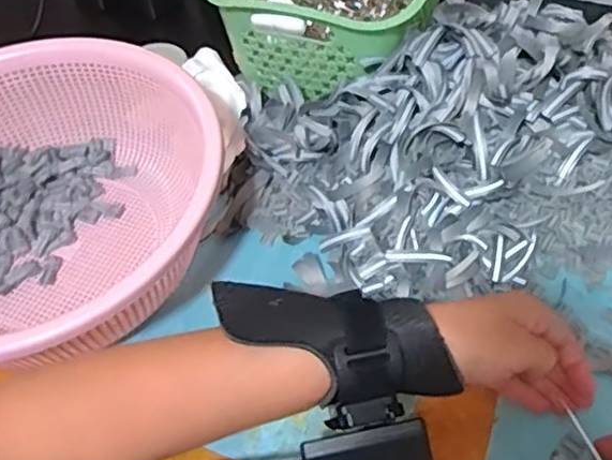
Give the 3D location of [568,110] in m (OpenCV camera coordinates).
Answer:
(0.209, -0.095, 0.516)

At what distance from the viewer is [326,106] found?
558mm

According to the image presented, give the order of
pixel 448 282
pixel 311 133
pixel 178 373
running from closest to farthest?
pixel 178 373 < pixel 448 282 < pixel 311 133

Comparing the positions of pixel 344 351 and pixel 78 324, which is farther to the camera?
pixel 78 324

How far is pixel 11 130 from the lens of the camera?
1.899ft

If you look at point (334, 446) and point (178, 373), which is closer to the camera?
point (178, 373)

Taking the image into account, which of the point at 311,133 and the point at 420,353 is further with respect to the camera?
the point at 311,133

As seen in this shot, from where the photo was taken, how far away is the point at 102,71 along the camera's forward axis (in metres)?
0.56

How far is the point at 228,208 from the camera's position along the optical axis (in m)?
0.55

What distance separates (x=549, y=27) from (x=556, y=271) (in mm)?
218

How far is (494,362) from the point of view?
14.35 inches

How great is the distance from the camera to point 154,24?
72.9 cm

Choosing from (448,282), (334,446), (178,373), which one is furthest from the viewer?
(448,282)

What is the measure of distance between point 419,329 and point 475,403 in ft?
0.39

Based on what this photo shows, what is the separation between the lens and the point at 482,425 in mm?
431

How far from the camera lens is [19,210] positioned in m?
0.56

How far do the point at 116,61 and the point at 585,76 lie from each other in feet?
1.27

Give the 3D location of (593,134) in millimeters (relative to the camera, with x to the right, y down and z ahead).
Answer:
(225, -75, 508)

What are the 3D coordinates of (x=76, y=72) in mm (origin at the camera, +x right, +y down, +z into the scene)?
(-197, -136, 565)

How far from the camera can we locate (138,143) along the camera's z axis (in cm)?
59.0

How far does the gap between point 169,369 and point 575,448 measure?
0.27 metres

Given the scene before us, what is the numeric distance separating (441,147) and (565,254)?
125 mm

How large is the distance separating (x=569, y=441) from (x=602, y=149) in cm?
22.4
